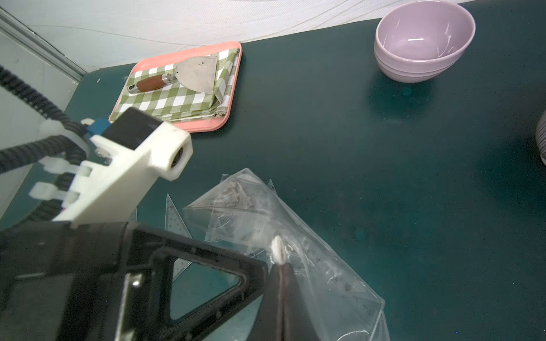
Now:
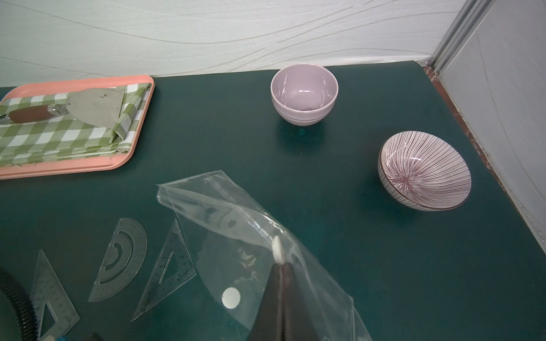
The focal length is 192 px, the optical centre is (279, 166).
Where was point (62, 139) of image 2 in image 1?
[173, 104]
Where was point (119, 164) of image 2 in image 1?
[218, 126]
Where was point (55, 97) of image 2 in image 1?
[165, 68]
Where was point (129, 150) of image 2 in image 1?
[226, 113]
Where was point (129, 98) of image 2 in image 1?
[222, 64]
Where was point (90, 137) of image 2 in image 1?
[193, 102]
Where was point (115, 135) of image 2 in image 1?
[214, 100]
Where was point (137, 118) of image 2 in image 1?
[230, 83]
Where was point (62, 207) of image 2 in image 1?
hidden
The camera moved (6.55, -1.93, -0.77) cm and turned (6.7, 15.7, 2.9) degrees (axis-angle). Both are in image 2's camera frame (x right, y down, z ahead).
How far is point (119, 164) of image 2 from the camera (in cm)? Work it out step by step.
Same point in image 1: (218, 126)
Lens distortion: small
Corrected for the turn = (218, 126) rotated by (-6.7, -15.7, -2.9) degrees = (153, 150)
Parallax in x = 153 - 119 = 34 px
Pixels from centre = 153 - 279 = -126 px
Depth = (focal length · move right - pixels from centre · move ahead) / parallax = (192 · 6.55 - (-126) · (-0.77)) / 34 = (1257.6 - 97.02) / 34 = 1160.58 / 34 = 34.1 cm
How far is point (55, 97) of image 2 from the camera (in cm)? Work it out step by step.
Same point in image 1: (165, 68)
Lens distortion: small, but non-square pixels can throw off triangulation
Estimated depth ≈ 40.1 cm
